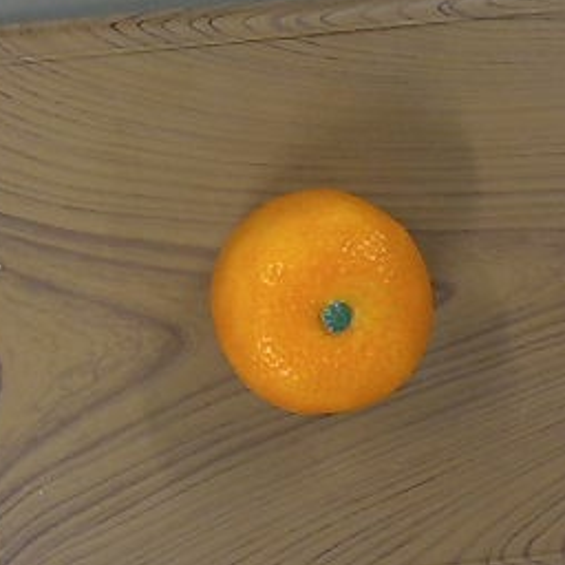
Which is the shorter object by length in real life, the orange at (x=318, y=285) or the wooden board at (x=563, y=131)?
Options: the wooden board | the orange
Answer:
the orange
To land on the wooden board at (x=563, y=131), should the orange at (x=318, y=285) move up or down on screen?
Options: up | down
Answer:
up
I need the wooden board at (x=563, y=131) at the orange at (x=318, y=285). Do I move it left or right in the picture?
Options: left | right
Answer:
left
